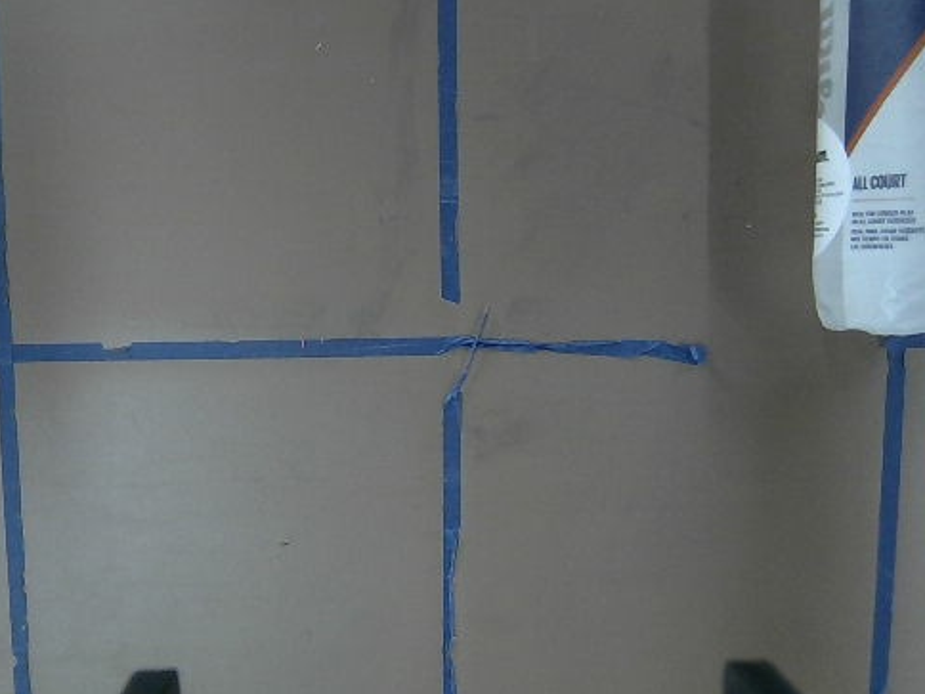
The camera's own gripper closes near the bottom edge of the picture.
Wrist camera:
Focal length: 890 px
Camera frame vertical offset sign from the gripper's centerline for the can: up
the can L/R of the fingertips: right
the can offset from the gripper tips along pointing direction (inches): 10.3
